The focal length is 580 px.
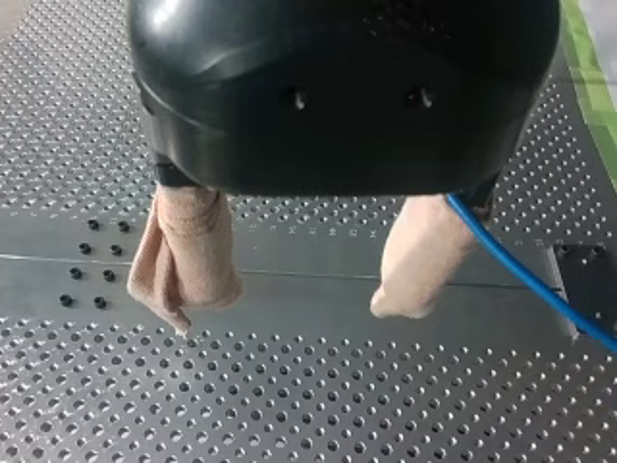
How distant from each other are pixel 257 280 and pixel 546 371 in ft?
0.84

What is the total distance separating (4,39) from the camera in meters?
0.77

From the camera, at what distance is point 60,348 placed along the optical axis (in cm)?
48.1

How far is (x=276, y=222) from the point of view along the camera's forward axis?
0.58 metres

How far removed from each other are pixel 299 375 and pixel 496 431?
157mm

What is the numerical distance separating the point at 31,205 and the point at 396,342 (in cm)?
38.5

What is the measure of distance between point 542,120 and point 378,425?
434 millimetres

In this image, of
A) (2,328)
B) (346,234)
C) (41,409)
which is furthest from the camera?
(346,234)

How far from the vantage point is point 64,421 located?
0.44m

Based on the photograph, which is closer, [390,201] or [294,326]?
[294,326]

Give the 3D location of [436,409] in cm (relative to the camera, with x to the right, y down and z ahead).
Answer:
(10.1, 14.1, 46.5)

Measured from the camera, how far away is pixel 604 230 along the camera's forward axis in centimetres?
59.7

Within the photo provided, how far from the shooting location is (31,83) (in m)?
0.71

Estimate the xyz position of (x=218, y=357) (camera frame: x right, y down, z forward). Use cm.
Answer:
(-7.5, 10.6, 48.3)

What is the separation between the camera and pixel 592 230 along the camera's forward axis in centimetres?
59.7

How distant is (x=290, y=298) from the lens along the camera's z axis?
1.728ft

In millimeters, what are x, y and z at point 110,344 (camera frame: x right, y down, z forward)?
(-167, 96, 487)

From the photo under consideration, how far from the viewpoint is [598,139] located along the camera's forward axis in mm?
687

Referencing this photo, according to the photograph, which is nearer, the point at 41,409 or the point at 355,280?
the point at 41,409

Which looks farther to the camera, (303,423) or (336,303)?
(336,303)

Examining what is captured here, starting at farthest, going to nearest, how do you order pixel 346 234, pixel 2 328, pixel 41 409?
pixel 346 234, pixel 2 328, pixel 41 409

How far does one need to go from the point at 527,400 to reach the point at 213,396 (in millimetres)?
251

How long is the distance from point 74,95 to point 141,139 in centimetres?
12.1
